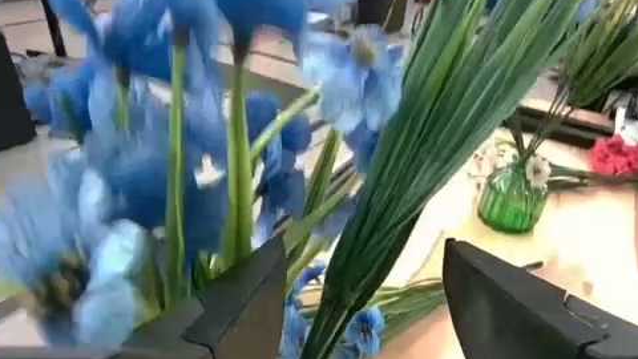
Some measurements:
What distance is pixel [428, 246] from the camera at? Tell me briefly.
Roughly 45.5 cm from the viewpoint.
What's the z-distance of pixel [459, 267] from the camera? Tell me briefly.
I'd estimate 9.4 cm.
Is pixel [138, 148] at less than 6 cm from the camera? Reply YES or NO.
NO
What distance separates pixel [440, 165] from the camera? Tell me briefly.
The camera is 11.6 cm from pixel [440, 165].
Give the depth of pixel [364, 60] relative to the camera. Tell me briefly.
Close to 10.9 cm.
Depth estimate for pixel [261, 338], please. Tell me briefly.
Roughly 7.9 cm from the viewpoint.
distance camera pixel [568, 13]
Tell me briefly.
About 10.8 cm.
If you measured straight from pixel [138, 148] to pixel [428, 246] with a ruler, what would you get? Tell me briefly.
~39.4 cm
